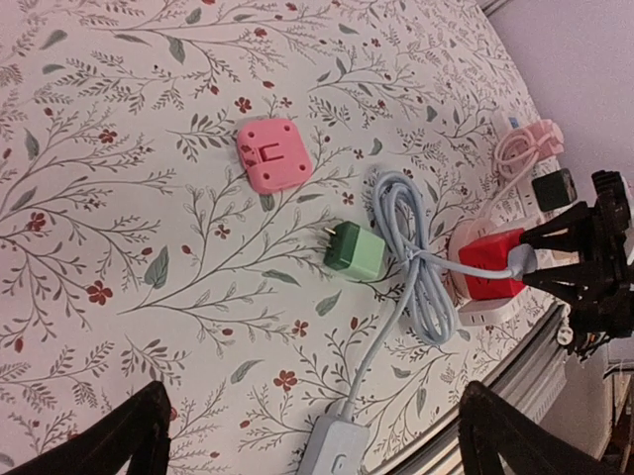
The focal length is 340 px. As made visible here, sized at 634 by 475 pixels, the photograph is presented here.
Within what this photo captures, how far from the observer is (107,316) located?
0.211 meters

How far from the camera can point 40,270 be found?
19.3cm

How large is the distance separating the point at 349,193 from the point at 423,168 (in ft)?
0.397

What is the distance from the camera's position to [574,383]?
500 mm

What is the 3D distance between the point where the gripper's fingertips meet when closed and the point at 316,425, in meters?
0.195

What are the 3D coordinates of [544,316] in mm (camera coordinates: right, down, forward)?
(393, 142, 473)

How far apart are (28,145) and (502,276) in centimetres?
43.3

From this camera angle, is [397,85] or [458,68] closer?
[397,85]

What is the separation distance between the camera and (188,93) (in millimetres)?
276

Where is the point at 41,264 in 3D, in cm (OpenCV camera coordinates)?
(-20.3, 2.4, 19.4)

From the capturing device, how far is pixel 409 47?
44.6 centimetres

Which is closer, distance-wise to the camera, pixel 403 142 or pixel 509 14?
pixel 403 142

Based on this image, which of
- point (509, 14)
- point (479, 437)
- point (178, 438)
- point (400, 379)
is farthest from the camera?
point (509, 14)

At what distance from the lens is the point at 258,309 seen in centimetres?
26.6

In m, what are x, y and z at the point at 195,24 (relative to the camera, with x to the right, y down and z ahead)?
(-0.124, -0.219, 0.293)

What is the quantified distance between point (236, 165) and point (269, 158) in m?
0.030

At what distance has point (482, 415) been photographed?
77 mm

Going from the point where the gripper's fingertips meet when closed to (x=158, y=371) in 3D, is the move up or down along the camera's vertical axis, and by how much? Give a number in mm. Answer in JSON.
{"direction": "down", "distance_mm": 51}

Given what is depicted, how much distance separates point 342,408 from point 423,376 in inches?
4.09

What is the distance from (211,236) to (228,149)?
0.078 meters

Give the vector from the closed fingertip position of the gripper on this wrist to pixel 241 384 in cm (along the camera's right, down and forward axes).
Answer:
(-5.8, 6.7, 15.3)

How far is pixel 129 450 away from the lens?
2.60 inches

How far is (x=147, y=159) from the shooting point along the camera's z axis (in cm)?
24.9

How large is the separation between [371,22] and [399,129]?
0.185m

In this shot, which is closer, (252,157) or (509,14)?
(252,157)

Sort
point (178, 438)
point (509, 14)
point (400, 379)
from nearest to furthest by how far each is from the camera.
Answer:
point (178, 438) → point (400, 379) → point (509, 14)

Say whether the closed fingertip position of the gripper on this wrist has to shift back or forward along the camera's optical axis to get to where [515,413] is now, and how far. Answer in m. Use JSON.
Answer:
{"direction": "back", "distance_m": 0.022}
